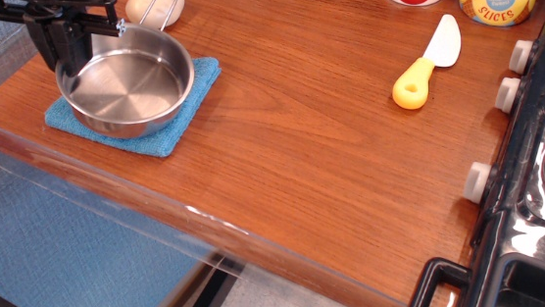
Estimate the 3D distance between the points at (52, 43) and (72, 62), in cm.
2.0
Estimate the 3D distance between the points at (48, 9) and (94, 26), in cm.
4.2
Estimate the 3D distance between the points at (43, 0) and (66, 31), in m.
0.025
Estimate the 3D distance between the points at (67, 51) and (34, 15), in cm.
3.3
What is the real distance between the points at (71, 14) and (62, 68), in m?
0.055
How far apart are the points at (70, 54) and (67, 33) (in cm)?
1.9
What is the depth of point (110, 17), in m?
0.412
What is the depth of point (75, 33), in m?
0.420
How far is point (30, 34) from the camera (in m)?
0.428
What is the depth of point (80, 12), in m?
0.422
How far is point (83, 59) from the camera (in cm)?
44.8
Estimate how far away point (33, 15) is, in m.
0.420
